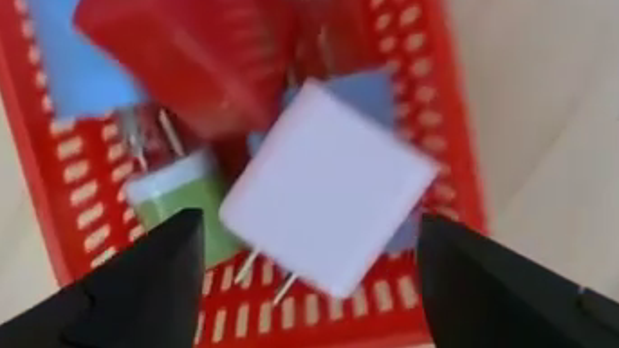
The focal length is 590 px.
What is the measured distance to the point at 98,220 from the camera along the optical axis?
0.17 m

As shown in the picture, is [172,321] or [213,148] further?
[213,148]

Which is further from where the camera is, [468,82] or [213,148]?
[468,82]

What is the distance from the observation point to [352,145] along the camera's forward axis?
145mm

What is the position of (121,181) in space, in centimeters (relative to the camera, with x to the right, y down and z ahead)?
(-5.9, 0.2, 18.0)

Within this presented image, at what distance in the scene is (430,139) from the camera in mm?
155

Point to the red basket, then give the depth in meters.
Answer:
(430,76), 0.148 meters

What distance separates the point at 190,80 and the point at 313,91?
31mm

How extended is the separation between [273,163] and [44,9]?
0.07 meters

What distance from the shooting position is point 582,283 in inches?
8.50

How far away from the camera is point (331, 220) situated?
0.489ft

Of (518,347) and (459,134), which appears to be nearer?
(518,347)

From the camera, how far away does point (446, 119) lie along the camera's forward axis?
146 mm

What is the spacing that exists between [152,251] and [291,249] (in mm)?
69

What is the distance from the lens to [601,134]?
0.669ft

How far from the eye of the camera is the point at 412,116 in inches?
6.37

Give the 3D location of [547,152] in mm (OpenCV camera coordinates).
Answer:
(80, -8, 205)

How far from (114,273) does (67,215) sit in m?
0.09
